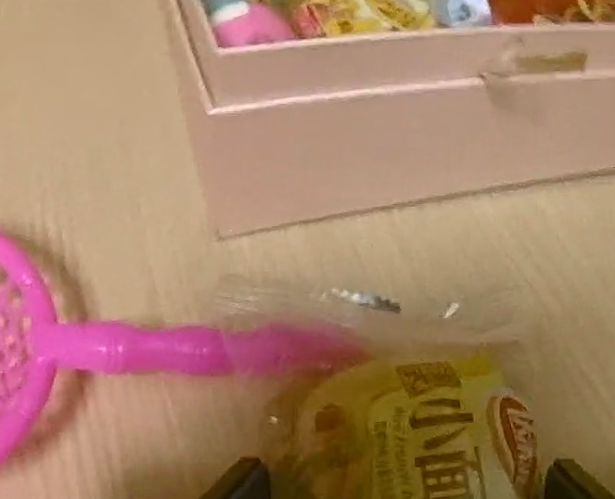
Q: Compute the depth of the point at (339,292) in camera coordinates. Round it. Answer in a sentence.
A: The depth at the point at (339,292) is 0.21 m.
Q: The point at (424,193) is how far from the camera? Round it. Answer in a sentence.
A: The camera sees the point at (424,193) at a depth of 0.23 m.
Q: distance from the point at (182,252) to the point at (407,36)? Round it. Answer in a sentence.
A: In the real scene, the point at (182,252) and the point at (407,36) are separated by 0.09 m, point to point.
